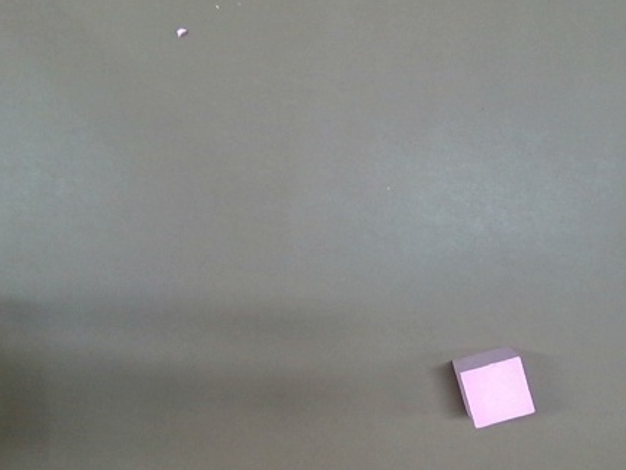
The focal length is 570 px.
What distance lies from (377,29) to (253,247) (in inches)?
10.43

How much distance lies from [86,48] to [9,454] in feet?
1.474

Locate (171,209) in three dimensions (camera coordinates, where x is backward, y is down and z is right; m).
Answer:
(-0.629, -0.026, -0.149)

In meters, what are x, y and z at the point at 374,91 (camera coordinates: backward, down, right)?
(-0.607, -0.152, 0.066)

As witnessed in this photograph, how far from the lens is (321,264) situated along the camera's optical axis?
61.0cm

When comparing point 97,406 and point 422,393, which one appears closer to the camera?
point 422,393

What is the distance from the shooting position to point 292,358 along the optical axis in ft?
2.007

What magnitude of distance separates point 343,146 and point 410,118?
3.03 inches

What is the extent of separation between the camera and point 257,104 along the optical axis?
0.621 metres

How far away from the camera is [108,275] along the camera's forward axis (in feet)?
2.084

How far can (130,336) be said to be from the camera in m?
0.631

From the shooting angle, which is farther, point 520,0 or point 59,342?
point 59,342

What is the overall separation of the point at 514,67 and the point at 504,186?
12.5 centimetres

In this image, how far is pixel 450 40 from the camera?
599 mm

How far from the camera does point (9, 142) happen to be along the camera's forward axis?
2.131 feet

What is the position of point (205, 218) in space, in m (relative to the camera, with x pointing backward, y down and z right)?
(-0.625, -0.017, -0.114)

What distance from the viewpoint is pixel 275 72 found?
0.619 meters

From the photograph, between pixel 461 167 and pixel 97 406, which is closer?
pixel 461 167

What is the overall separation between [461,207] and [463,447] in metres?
0.262

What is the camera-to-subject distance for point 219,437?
0.619m

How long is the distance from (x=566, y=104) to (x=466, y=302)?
0.237m
